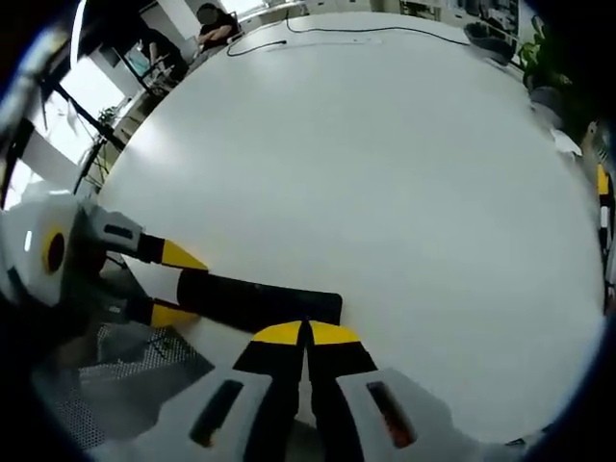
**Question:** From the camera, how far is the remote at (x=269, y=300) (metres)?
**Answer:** 0.139 m.

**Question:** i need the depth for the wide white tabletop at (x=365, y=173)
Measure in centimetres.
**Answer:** 16.6 cm.

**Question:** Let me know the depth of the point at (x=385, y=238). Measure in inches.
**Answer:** 5.7 in.

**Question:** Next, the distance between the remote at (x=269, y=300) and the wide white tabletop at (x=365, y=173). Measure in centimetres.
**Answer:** 13.0 cm.

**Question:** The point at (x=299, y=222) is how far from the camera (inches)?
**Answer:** 6.6 in.

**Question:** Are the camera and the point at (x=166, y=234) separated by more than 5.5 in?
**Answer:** Yes.

